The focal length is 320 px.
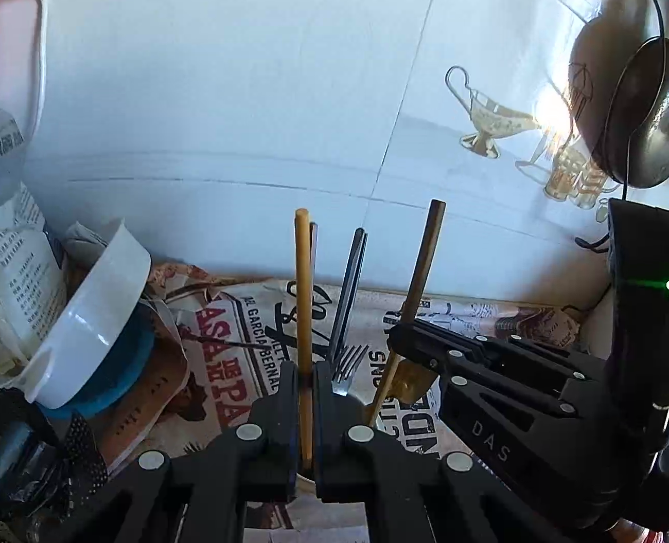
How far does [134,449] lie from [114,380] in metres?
0.074

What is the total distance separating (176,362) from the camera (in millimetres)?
276

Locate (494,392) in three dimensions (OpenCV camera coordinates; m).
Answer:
(0.065, 0.047, 0.108)

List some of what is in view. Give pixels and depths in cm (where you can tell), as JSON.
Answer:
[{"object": "pale yellow chopstick", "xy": [303, 289], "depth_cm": 12.1}, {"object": "brown chopstick", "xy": [418, 295]}, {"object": "fork", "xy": [348, 366]}, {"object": "dark ladle", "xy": [652, 114]}]

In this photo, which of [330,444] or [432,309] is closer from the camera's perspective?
[330,444]

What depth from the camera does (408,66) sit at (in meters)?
0.227

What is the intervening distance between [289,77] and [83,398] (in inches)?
13.11

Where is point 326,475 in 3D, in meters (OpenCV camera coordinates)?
(-0.001, 0.049, 0.065)

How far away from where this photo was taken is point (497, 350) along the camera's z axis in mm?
155

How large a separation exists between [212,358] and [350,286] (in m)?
0.198

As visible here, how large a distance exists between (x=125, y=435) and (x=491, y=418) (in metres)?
0.291

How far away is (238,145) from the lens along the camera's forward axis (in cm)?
26.2

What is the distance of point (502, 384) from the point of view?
113 mm

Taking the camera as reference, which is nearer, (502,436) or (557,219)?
(502,436)

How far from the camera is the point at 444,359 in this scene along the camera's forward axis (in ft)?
0.477

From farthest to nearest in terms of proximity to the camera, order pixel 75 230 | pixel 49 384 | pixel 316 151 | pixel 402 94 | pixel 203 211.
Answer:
pixel 203 211 → pixel 316 151 → pixel 402 94 → pixel 75 230 → pixel 49 384

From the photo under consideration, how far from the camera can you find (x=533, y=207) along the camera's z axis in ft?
1.132

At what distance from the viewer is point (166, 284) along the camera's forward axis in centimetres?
29.5
